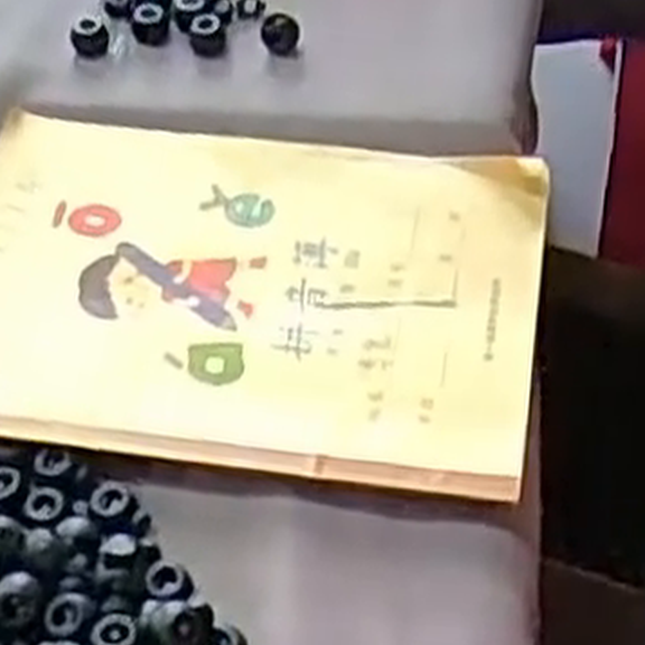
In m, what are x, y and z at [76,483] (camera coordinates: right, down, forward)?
(-0.077, 0.050, 0.442)

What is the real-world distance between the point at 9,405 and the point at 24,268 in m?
0.061

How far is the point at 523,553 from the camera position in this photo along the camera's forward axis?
42.8 cm

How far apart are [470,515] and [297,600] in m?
0.060

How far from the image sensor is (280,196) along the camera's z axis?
51.6cm

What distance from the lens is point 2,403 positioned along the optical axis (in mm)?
460

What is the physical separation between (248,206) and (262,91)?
55 mm

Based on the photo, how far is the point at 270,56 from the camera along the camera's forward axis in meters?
0.552

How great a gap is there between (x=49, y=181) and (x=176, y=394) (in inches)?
4.52

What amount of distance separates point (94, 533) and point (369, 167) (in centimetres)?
17.7

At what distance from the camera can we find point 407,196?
1.682ft

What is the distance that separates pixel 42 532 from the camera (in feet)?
1.359

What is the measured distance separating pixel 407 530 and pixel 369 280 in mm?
93

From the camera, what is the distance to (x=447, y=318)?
0.478m

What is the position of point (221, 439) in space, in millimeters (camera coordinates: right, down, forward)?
(-32, 37, 448)

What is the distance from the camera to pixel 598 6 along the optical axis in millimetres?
844

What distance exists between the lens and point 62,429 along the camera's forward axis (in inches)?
17.84

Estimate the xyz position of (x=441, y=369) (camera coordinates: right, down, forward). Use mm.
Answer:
(39, 15, 461)
